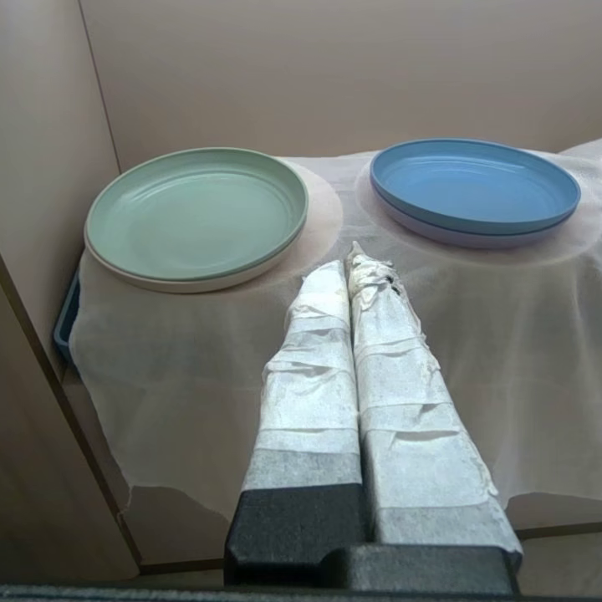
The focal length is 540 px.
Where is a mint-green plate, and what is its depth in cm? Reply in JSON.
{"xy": [195, 218], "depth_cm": 49.6}
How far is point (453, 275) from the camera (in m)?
0.45
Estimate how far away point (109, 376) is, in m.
0.45
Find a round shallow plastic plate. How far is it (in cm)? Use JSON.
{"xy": [473, 186], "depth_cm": 53.9}
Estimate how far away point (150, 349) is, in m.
0.44
